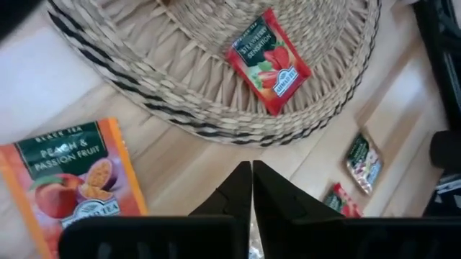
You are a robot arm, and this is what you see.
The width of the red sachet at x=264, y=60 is 73 millimetres.
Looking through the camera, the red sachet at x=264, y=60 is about 209 millimetres away.
